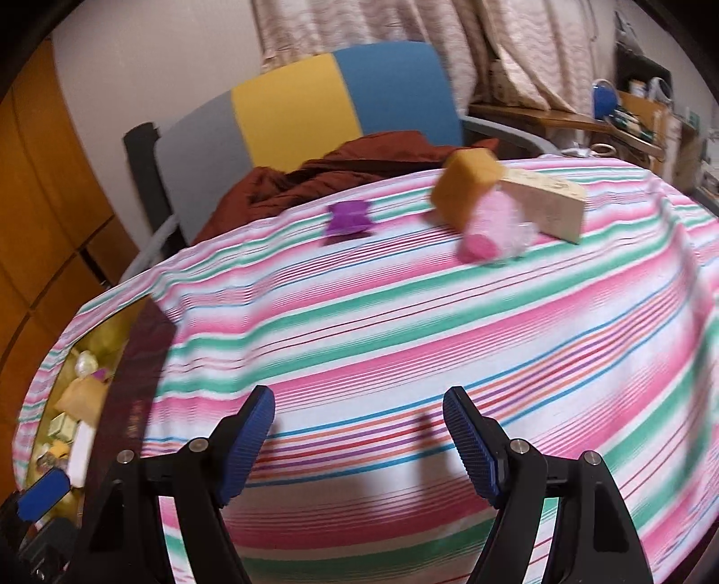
[request] Is the point at x=446, y=250 set back farther from the camera than the point at x=561, y=153? True or false?
[reply] false
[request] For this image, determine the depth of the point at x=264, y=509. I need it in cm. Just the number.
[reply] 11.8
[request] I'm checking: the point at x=514, y=294 further than 10cm from the camera? True or false?
[reply] true
[request] Compute the depth of the point at x=458, y=317 in camera coordinates. I need it in cm. Just the number.
[reply] 18.2
[request] i need the depth for the point at x=308, y=404
I need it in cm. Just the number.
[reply] 16.1
[request] What's the depth to the point at x=161, y=207 in cm? Just the number.
[reply] 87.3
[request] What distance is there between the point at x=446, y=250 and the point at x=561, y=153 in cm? Just the number.
[reply] 58.3
[request] Give an estimate of the distance between the point at x=264, y=509 and the point at x=514, y=294. I need it in cm. Just the number.
[reply] 21.8
